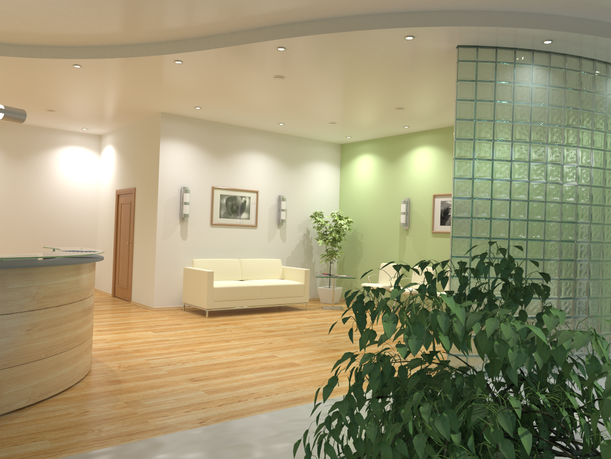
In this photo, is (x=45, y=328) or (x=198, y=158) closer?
(x=45, y=328)

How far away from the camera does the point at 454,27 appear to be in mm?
4931

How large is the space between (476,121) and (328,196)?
19.8ft

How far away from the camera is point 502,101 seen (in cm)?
540

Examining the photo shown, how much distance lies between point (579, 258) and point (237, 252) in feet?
19.7

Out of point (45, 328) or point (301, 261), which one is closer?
point (45, 328)

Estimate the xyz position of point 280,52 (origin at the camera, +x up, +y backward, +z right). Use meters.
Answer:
(1.93, -5.80, -0.28)

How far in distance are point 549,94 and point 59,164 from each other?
936 centimetres

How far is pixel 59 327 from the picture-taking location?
4.27m

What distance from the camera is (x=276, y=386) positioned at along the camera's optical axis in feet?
15.6

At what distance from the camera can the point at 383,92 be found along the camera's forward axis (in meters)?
7.26

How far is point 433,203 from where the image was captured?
9.47 m

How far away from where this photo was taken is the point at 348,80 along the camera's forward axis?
676cm

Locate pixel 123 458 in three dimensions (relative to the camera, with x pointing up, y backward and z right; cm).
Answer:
(-137, -317, -109)

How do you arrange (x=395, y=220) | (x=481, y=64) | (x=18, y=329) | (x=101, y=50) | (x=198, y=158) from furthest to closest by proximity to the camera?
(x=395, y=220)
(x=198, y=158)
(x=101, y=50)
(x=481, y=64)
(x=18, y=329)

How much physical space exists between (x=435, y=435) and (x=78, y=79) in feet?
25.1

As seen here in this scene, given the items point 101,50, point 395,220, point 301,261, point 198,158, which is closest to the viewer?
point 101,50

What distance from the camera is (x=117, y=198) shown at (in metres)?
10.5

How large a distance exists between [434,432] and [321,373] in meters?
4.90

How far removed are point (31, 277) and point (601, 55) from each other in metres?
5.79

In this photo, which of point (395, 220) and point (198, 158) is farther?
point (395, 220)

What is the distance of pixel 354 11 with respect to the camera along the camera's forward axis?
501cm

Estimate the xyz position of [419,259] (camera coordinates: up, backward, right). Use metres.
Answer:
(-0.55, -9.69, 2.09)
